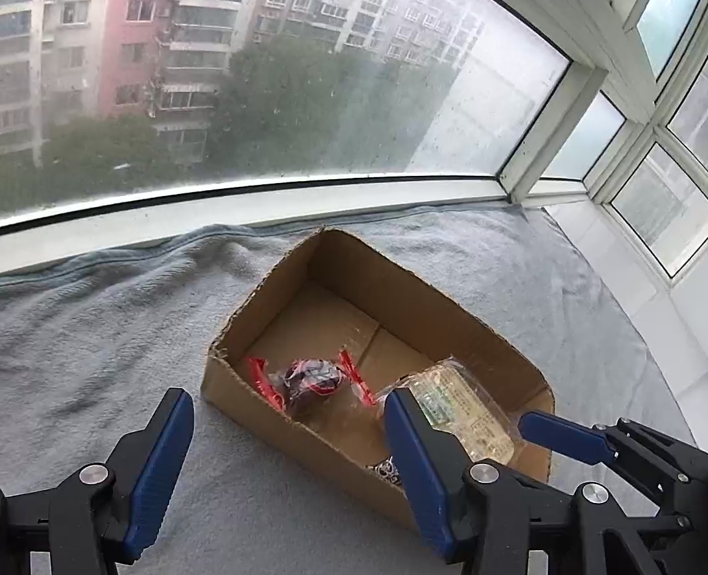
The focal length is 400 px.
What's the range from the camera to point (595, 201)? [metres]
1.16 metres
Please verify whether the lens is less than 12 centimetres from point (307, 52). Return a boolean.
false
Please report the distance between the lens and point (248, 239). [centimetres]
35 centimetres
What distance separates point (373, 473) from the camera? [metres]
0.20 metres
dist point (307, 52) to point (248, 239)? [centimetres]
18 centimetres
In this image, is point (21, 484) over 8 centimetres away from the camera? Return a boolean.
true
